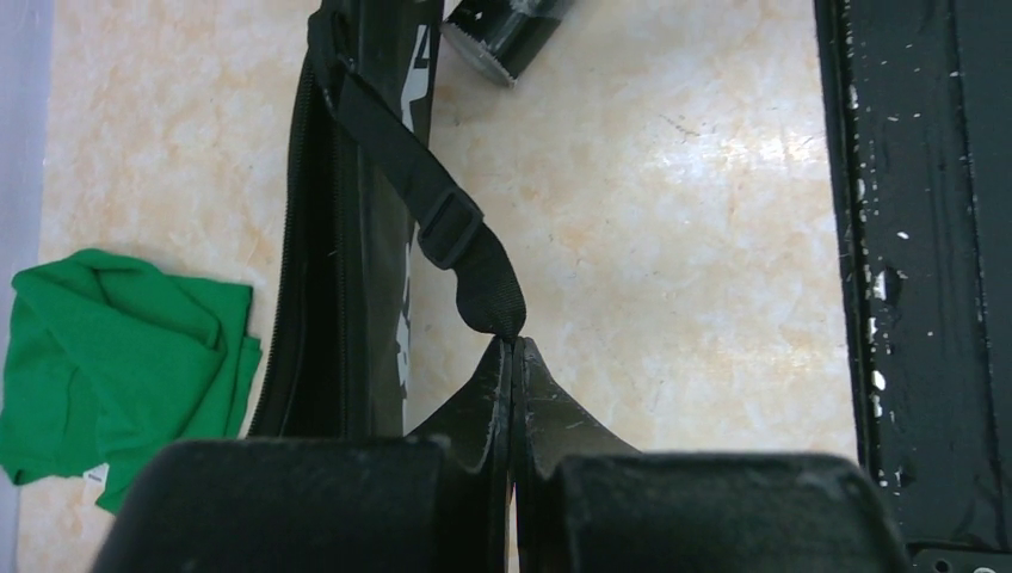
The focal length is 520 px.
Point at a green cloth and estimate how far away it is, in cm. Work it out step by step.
Position in the image: (135, 355)
Edge pixels: (101, 463), (150, 263)
Apparent size = √((150 - 101)² + (463 - 263)²) = 206 px
Physical size ≈ 17.3 cm
Depth = focal length × physical size / apparent size = 520 × 17.3 / 206 = 43.7 cm
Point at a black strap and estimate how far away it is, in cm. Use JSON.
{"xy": [458, 241], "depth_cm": 14.2}
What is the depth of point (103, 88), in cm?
50.4
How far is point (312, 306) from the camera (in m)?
0.197
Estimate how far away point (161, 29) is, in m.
0.494
